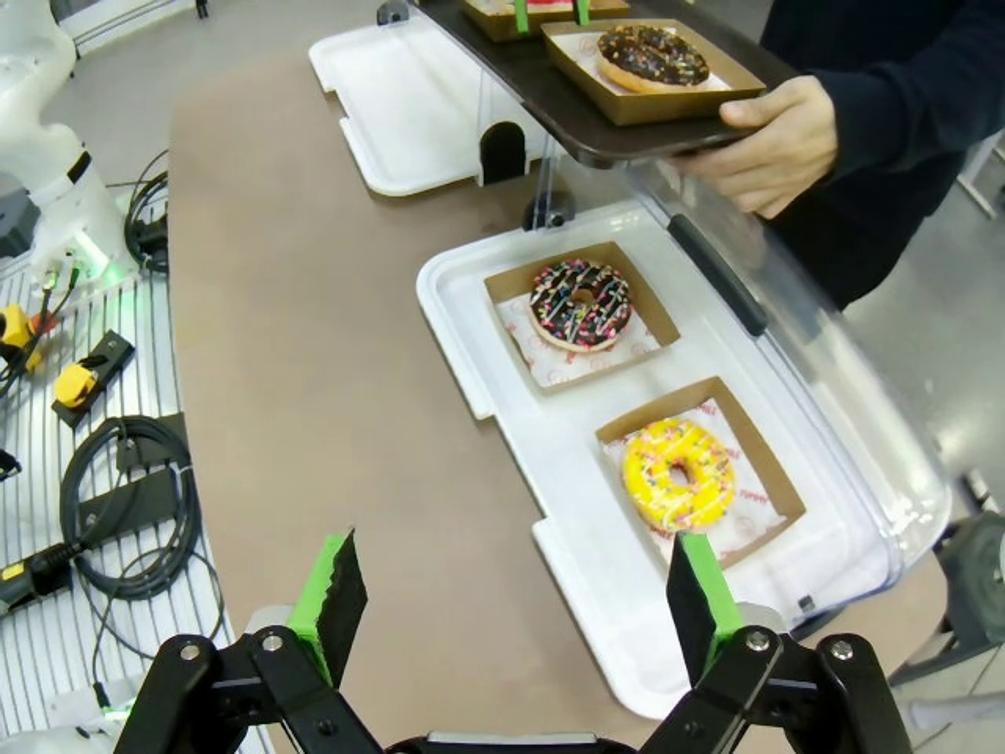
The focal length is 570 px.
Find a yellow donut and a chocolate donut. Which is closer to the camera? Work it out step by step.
Yellow donut: at (671, 443), depth ~ 43.5 cm
Chocolate donut: at (581, 305), depth ~ 50.4 cm
Comparison: 43.5 < 50.4
Answer: yellow donut
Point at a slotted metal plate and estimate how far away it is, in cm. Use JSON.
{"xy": [47, 636], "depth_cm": 48.6}
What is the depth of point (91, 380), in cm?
63.5
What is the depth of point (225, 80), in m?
0.784
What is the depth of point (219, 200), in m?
0.631
